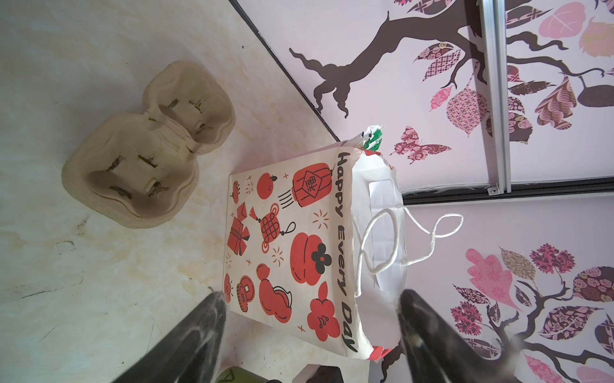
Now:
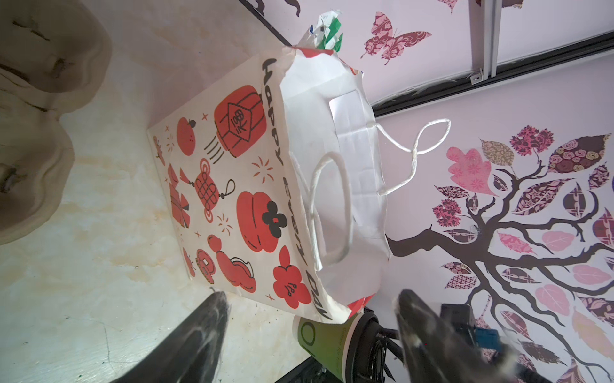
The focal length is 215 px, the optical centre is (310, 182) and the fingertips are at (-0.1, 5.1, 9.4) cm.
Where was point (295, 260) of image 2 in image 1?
[332, 295]
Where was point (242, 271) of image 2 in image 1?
[281, 300]
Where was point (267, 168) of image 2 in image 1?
[324, 219]
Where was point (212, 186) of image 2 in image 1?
[276, 224]
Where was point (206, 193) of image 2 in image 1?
[269, 229]
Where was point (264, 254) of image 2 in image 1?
[306, 286]
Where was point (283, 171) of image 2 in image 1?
[341, 221]
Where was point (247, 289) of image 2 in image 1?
[280, 319]
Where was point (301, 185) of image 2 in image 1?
[355, 231]
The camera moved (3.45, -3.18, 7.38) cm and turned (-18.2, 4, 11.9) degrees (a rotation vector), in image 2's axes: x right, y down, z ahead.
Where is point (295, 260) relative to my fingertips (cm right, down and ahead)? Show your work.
Match in image 1: (332, 295)
Lens distortion: small
Without the rotation = (332, 295) rotated by (18.2, -4, -11.9) degrees = (329, 213)
Parallax in y = 213 - 260 = -47 px
Pixels from centre = 213 - 182 = 31 px
Depth = (focal length * move down - pixels from centre * move ahead) / parallax = (215 * (-3.18) - 31 * 7.38) / (-47) = (-683.7 - 228.78) / (-47) = -912.48 / (-47) = 19.4 cm
Right of the camera ~ -1.4 cm
Down from the camera ~ 6.6 cm
Offset = (right, down, depth) - fingertips = (-1.4, 6.6, 19.4) - (-0.1, 5.1, 9.4) = (-1.3, 1.5, 10.0) cm
Is that point where the fingertips would close? no
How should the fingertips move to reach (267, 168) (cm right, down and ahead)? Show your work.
Match in image 1: (324, 219)
Lens distortion: small
Without the rotation = (324, 219) rotated by (18.2, -4, -11.9) degrees = (309, 148)
Parallax in x = 309 - 267 = 42 px
Pixels from centre = 309 - 310 = -1 px
Depth = (focal length * move right - pixels from centre * move ahead) / parallax = (215 * 3.45 - (-1) * 7.38) / 42 = (741.75 - (-7.38)) / 42 = 749.13 / 42 = 17.8 cm
Right of the camera = (x - centre x) * depth / focal length = (267 - 310) * 17.8 / 215 = -3.6 cm
Down from the camera = (y - centre y) * depth / focal length = (168 - 182) * 17.8 / 215 = -1.2 cm
Offset = (right, down, depth) - fingertips = (-3.6, -1.2, 17.8) - (-0.1, 5.1, 9.4) = (-3.5, -6.3, 8.4) cm
Is that point where the fingertips would close? no
